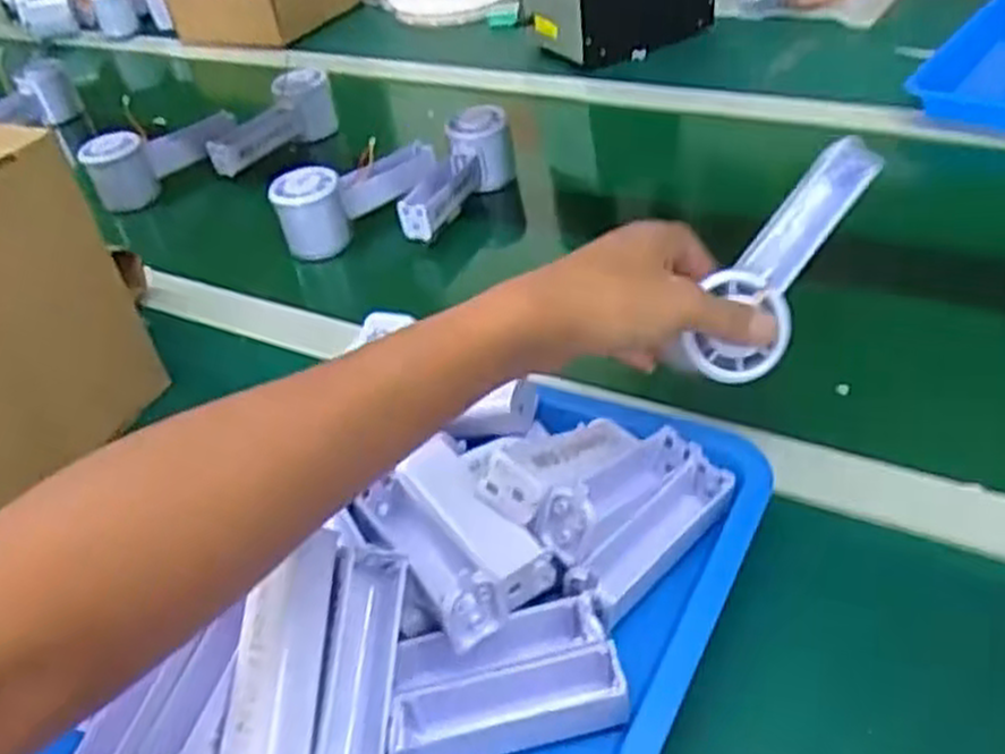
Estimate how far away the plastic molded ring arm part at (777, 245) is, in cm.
49.4
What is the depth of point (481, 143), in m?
0.78
